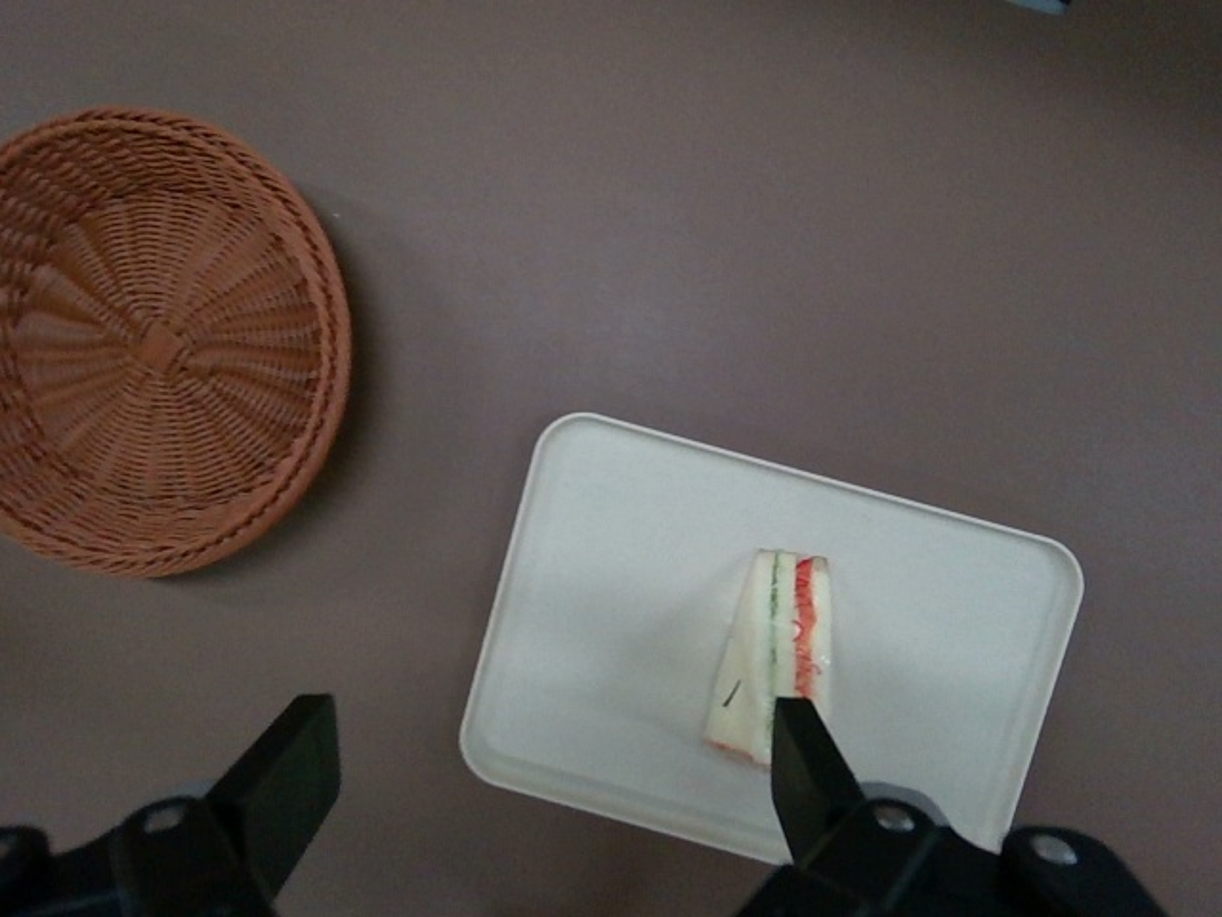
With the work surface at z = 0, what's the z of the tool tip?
About 34.5 cm

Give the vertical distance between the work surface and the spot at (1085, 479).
About 0.0 cm

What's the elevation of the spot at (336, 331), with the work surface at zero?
About 5.9 cm

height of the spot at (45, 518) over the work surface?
About 3.9 cm

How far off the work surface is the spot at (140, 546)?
About 4.4 cm

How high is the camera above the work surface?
About 50.6 cm

